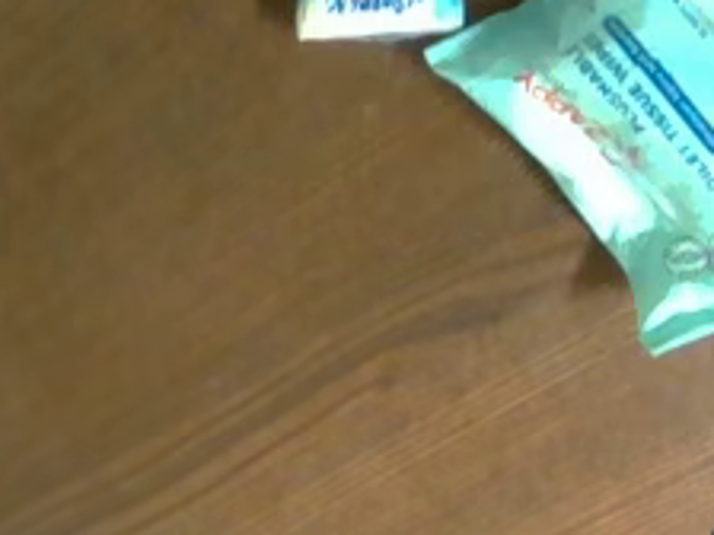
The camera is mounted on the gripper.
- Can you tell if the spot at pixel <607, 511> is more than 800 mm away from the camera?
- No
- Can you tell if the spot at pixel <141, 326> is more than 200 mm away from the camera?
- Yes
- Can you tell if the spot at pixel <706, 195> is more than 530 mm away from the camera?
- No
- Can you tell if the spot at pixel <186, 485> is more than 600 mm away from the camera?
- No
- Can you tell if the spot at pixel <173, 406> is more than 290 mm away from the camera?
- Yes
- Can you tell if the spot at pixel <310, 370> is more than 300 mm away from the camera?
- Yes
